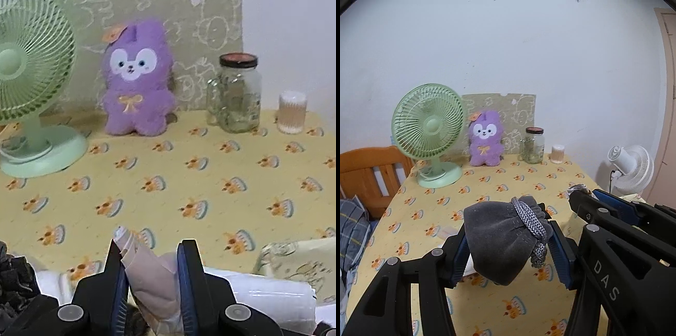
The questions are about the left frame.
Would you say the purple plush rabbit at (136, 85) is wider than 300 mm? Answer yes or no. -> no
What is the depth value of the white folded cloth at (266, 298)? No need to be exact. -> 102 mm
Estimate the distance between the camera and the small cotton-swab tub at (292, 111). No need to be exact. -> 575 mm
